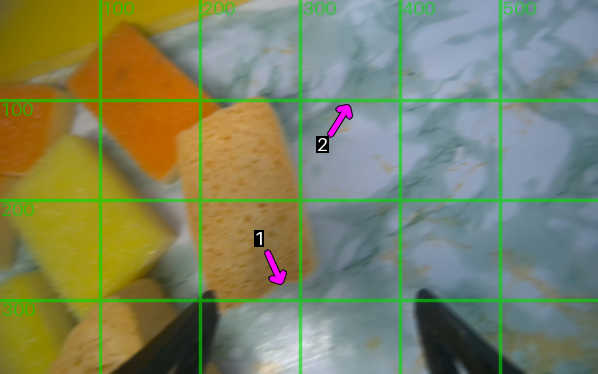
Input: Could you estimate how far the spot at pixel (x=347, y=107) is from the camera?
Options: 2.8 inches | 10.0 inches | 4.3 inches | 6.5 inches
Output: 6.5 inches
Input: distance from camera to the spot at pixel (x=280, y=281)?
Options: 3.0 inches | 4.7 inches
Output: 4.7 inches
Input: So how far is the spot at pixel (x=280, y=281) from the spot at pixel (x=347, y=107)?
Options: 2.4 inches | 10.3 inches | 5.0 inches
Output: 5.0 inches
